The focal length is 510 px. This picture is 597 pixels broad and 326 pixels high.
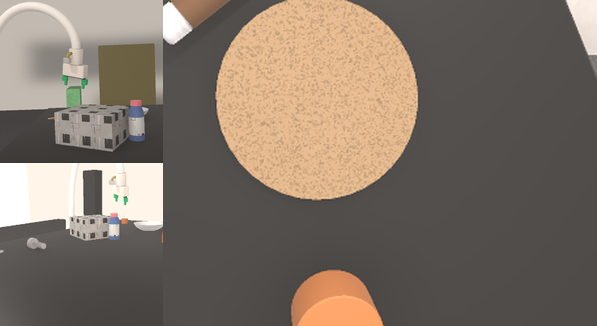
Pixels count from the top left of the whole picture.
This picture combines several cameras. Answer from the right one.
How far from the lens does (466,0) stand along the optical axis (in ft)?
0.77

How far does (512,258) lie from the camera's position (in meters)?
0.26

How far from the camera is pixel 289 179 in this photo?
227mm

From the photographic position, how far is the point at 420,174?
0.801 ft

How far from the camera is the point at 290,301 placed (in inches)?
9.47

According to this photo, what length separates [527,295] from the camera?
10.52 inches

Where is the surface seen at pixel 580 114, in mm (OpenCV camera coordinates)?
(99, -24, 257)

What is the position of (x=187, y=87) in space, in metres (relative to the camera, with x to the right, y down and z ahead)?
(-0.081, -0.032, 0.216)

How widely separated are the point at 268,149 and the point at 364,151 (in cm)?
4.3

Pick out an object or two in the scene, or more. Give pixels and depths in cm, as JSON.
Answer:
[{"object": "cylinder", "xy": [336, 325], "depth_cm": 21.5}, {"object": "coaster", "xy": [316, 97], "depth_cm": 22.4}]

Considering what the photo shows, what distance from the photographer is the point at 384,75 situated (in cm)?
22.9

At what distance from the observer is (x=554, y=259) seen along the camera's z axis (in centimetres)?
26.7
